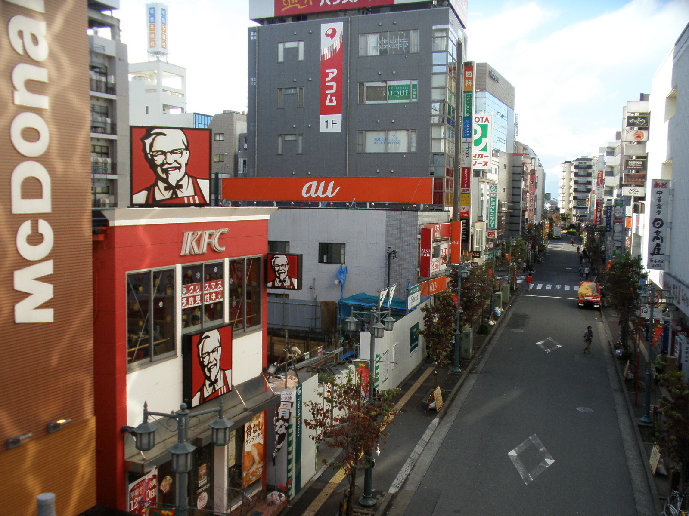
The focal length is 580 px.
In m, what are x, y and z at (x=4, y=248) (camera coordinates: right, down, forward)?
(-5.29, -0.15, 8.98)

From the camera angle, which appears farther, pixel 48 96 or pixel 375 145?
pixel 375 145

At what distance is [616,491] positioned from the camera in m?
17.9

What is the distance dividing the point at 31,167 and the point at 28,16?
240 cm

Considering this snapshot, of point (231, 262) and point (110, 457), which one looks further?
point (231, 262)

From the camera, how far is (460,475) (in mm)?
18906

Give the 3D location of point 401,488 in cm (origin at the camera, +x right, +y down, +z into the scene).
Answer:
(179, 725, 1808)

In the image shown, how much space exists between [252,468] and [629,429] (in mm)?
15819

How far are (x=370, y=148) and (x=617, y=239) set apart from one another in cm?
4364

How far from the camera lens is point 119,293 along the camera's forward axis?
37.4 feet

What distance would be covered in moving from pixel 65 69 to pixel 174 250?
4.51 meters

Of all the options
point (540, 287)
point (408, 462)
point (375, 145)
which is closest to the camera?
point (408, 462)

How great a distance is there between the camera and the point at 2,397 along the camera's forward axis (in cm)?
905

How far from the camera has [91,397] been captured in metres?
10.9

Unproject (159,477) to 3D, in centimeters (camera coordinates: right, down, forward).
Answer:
(-415, 495, 1295)

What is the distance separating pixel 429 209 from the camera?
129 feet

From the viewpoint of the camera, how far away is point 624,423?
2389cm

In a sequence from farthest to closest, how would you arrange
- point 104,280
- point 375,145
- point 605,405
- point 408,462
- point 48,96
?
point 375,145 > point 605,405 > point 408,462 > point 104,280 > point 48,96

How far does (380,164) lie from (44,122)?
3430 cm

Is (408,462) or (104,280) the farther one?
(408,462)

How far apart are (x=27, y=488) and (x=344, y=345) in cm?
1901

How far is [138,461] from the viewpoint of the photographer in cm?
1158

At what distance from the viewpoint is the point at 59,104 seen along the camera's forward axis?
982 centimetres
